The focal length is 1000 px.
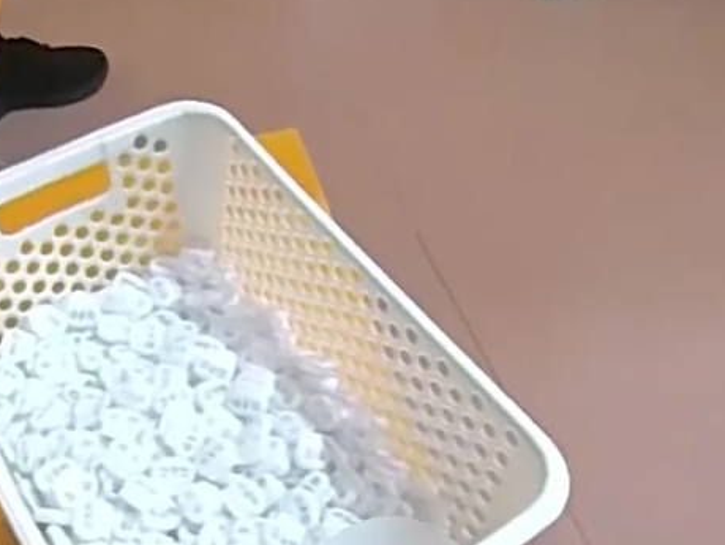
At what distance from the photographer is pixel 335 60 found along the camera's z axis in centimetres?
174.6

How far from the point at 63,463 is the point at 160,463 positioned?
0.164 ft

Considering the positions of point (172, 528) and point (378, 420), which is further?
point (378, 420)

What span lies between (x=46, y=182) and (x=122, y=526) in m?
0.193

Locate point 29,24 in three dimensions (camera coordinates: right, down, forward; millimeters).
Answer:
(-507, -376, 1496)

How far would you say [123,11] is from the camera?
1615mm

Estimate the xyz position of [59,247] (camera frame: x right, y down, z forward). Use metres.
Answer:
(-0.175, -0.015, 0.560)

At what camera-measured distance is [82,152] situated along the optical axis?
53.6cm

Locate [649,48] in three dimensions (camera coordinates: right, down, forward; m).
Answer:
(0.487, -0.384, 1.867)

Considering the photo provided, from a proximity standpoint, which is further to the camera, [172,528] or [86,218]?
[86,218]

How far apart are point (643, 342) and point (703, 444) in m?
0.166

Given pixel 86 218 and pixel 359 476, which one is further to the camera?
pixel 86 218

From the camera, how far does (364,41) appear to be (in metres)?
1.774

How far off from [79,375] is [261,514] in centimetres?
13.6

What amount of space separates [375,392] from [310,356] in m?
0.046

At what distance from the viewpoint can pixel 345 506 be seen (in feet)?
1.627

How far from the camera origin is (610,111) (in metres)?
1.777

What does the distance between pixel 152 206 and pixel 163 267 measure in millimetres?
39

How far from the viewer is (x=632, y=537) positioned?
1.409 meters

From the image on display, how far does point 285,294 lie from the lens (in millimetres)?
562

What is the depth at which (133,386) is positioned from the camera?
524 millimetres
